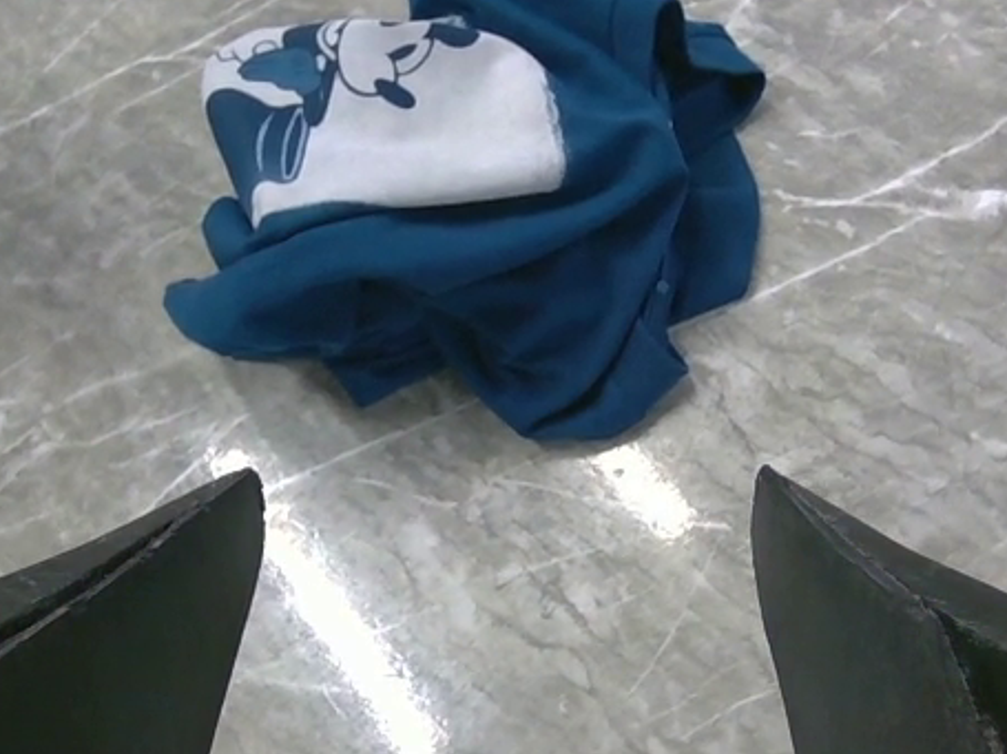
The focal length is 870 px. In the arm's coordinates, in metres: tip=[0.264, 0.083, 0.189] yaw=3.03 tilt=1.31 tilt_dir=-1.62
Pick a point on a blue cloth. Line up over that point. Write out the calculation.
Blue cloth: pixel (499, 186)
Spot straight below the gripper: (633, 644)
Error right in the image ~ -0.030 m
Error up in the image ~ 0.142 m
Image right, in the arm's axes = (cos(yaw), sin(yaw)) = (cos(3.03), sin(3.03)) = (-0.994, 0.111)
Image up, in the arm's axes = (-sin(yaw), cos(yaw)) = (-0.111, -0.994)
Move = error right * image right + error up * image up = -0.030 * (-0.994, 0.111) + 0.142 * (-0.111, -0.994) = (0.014, -0.144) m
New position = tip + move = (0.264, 0.083) + (0.014, -0.144) = (0.278, -0.061) m
Distance to move = sqrt(0.014**2 + (-0.144)**2) = 0.145 m
Already lined up (within 0.02 m)? 0.145 >= 0.02, so no
